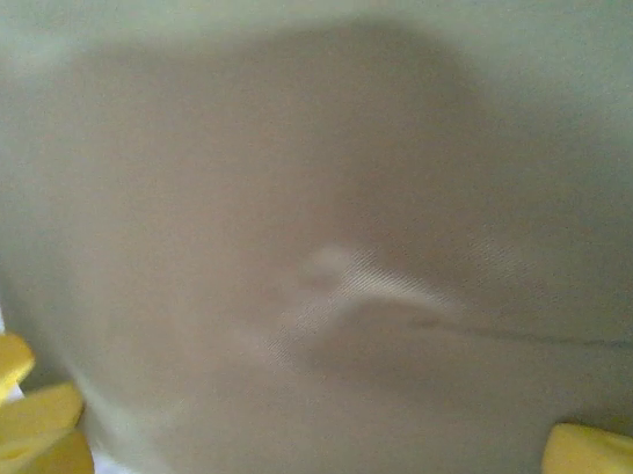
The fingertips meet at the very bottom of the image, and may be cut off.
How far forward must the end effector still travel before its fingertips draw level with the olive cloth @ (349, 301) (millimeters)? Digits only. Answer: 38
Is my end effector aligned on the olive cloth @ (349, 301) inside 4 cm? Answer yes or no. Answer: yes
